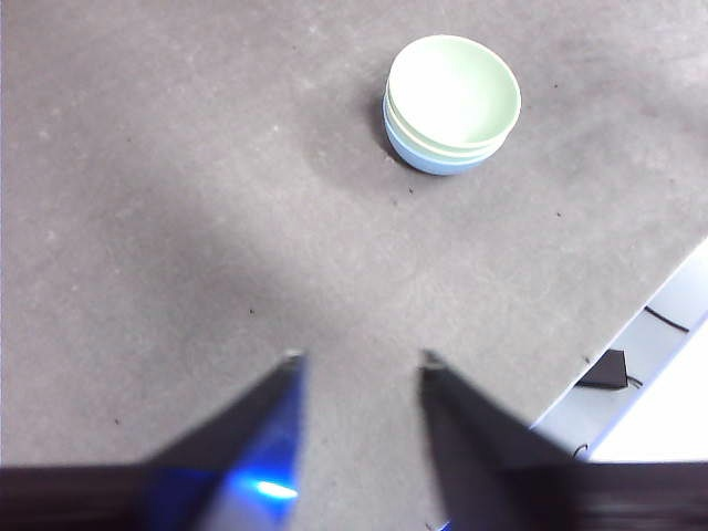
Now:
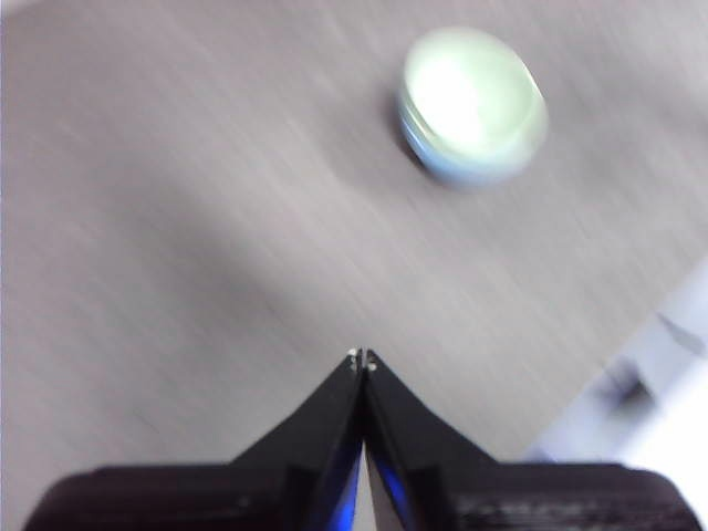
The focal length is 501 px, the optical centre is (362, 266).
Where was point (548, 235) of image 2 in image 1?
[530, 230]
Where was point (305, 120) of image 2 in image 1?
[287, 120]
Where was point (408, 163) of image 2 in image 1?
[390, 161]
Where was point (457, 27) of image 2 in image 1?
[438, 26]
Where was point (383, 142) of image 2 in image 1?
[364, 141]
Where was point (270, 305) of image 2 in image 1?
[252, 305]
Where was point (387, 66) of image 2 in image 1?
[369, 66]
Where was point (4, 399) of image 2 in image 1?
out of view
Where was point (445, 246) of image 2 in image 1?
[427, 242]
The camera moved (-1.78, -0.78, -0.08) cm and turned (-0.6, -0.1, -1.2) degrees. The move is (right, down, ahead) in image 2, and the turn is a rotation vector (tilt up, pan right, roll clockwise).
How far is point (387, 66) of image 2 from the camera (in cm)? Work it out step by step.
Match in image 1: (369, 66)
Lens distortion: small
With the camera's turn undone = (369, 66) rotated by (0.6, 0.1, 1.2) degrees = (374, 60)
Shift in x = 374 - 387 = -13 px
Pixels from centre = 374 - 362 = 12 px
Depth = (focal length * move right - pixels from centre * move ahead) / shift = (501 * (-1.78) - 12 * (-0.08)) / (-13) = (-891.78 - (-0.96)) / (-13) = -890.82 / (-13) = 68.5 cm
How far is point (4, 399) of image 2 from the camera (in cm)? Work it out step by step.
Match in image 1: out of view, so can't triangulate
Estimated depth: about 45.6 cm
